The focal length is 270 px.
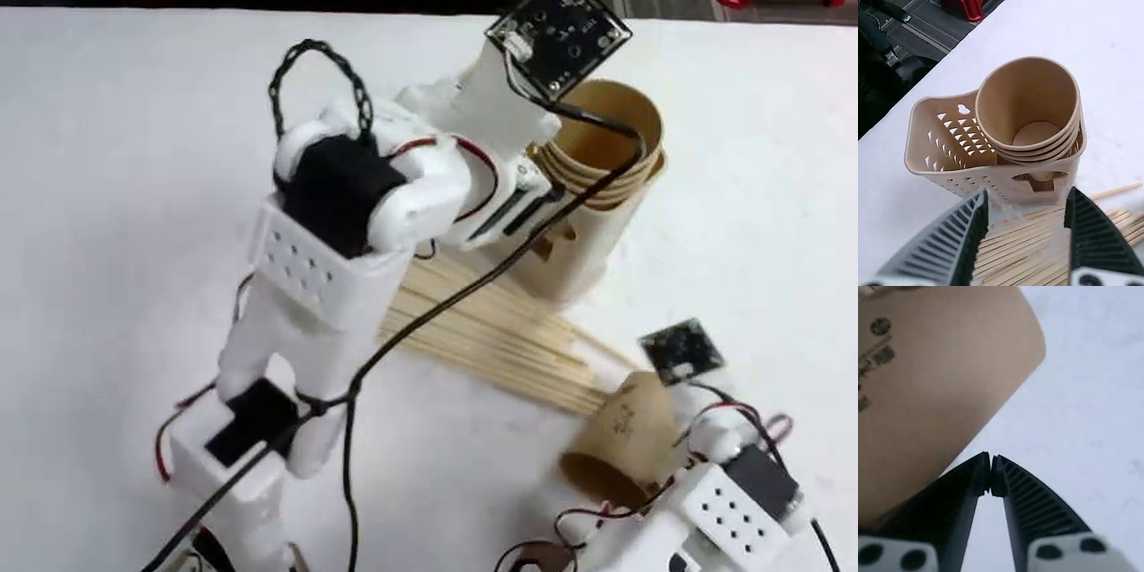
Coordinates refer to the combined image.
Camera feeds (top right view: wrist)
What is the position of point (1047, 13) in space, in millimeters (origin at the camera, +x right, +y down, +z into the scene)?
(70, -198, 413)

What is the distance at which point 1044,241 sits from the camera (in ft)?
1.03

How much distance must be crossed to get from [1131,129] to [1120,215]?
0.11 m

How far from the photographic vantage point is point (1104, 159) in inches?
13.18

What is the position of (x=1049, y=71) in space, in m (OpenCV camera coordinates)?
(0.034, -0.049, 0.186)

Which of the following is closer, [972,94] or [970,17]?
[972,94]

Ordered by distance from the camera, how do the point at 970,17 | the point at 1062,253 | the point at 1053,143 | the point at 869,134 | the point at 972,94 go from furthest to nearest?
the point at 970,17, the point at 869,134, the point at 1062,253, the point at 972,94, the point at 1053,143

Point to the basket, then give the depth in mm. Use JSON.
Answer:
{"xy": [932, 156], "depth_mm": 265}

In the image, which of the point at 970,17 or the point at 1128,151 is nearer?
the point at 1128,151

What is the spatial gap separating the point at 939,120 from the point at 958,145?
0.05 metres

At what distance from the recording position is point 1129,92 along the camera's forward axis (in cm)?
35.5

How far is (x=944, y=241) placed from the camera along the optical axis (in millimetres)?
98

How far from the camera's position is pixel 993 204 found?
0.34 metres

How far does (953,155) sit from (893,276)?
0.23 meters

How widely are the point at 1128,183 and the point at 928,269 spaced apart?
0.29m

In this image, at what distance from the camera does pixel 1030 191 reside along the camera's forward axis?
0.886 ft

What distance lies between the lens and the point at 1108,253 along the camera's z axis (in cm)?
9.0

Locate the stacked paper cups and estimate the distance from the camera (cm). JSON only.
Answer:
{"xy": [1027, 101], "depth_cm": 22.4}

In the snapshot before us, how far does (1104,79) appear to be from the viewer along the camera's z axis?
1.201 ft
